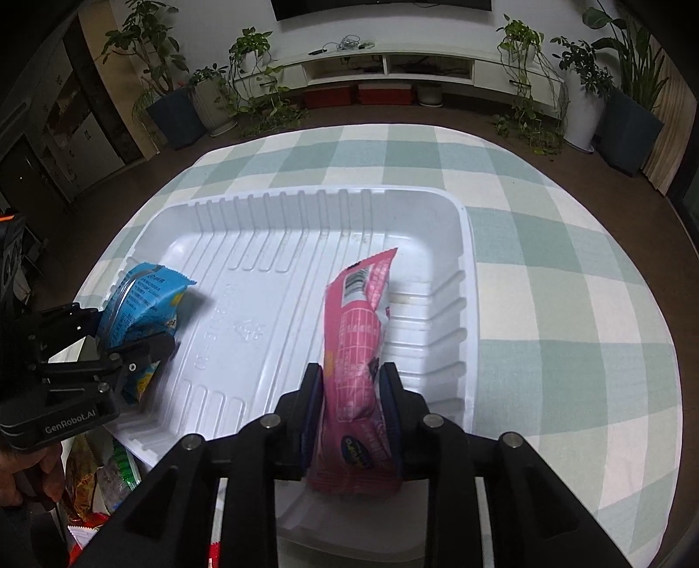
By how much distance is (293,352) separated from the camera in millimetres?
145

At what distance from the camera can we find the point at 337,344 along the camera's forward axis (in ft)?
0.352

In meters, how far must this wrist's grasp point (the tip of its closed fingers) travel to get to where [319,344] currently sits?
0.027

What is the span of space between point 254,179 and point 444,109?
159.1 cm

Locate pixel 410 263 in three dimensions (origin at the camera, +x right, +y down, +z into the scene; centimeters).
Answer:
(3.8, -2.5, 16.2)

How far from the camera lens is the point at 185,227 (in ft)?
0.705

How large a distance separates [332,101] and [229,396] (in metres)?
1.868

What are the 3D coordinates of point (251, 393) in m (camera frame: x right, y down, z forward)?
(-0.055, 0.050, 0.136)

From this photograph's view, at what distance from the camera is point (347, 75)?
119.5 centimetres

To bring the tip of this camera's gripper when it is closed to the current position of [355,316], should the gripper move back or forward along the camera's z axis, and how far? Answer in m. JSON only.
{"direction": "back", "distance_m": 0.021}

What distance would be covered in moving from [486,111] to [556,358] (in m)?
1.811

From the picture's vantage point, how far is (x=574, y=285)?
0.135 m

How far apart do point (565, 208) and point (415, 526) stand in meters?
0.260

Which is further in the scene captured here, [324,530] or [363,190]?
[363,190]

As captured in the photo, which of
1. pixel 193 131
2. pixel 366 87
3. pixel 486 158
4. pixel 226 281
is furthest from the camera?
pixel 193 131

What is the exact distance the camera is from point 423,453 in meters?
0.065

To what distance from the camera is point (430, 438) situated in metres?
0.068

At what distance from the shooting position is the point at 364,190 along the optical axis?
16.3 cm

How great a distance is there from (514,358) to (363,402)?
8.9 centimetres

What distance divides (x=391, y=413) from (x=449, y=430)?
0.021 metres

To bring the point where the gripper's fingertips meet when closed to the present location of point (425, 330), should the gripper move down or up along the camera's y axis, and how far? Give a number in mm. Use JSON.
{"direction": "up", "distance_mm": 22}

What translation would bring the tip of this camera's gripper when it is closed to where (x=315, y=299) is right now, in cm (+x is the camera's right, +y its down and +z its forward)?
(-2.2, -3.9, 3.1)

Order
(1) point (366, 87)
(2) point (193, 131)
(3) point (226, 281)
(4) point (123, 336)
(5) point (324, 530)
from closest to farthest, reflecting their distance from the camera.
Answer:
(5) point (324, 530) < (4) point (123, 336) < (3) point (226, 281) < (1) point (366, 87) < (2) point (193, 131)

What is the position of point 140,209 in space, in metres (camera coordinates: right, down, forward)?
(-0.297, -0.132, 0.276)

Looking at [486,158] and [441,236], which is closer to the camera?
[441,236]

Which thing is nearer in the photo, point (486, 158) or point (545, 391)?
point (545, 391)

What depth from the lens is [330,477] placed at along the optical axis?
8.9 cm
